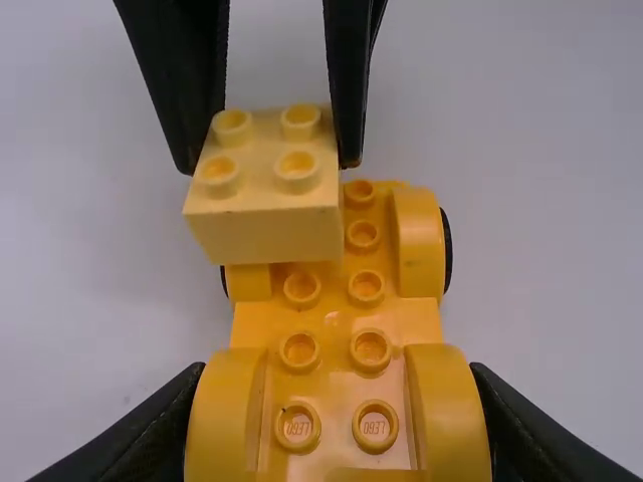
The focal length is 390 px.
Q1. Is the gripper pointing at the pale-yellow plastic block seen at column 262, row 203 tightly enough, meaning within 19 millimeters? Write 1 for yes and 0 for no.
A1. 0

